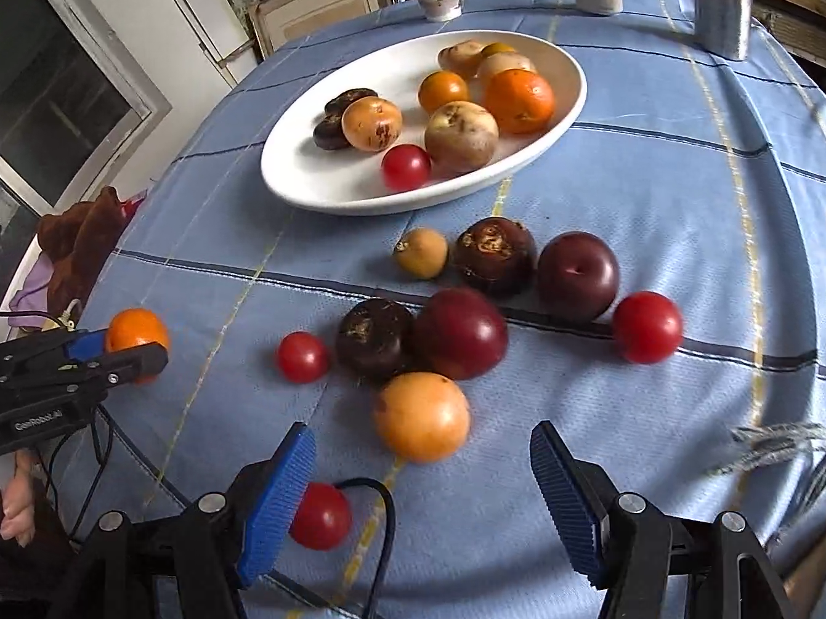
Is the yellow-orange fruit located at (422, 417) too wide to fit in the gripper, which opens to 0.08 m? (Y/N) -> N
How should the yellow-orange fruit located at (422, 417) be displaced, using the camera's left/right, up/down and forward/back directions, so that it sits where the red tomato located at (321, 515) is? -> left: 0.042 m / down: 0.044 m / back: 0.002 m
